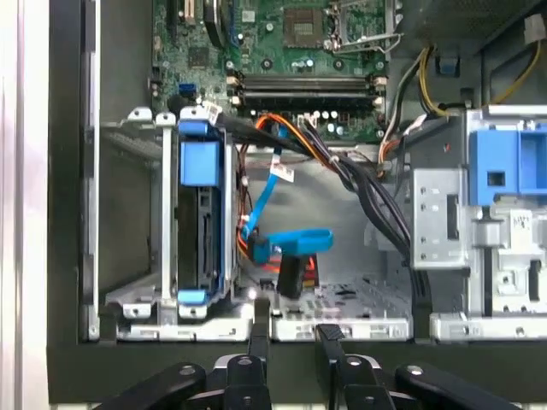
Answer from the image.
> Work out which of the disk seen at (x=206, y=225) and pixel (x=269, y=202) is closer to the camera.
The disk seen at (x=206, y=225).
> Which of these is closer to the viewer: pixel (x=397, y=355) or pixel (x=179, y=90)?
Pixel (x=397, y=355).
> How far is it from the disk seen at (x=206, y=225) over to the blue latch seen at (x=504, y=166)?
185mm.
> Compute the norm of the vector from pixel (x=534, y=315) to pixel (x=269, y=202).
245mm.
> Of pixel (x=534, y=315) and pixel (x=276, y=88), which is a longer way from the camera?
Pixel (x=276, y=88).
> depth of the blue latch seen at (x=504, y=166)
199mm.
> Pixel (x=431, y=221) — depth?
208mm.
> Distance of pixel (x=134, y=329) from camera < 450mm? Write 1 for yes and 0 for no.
1
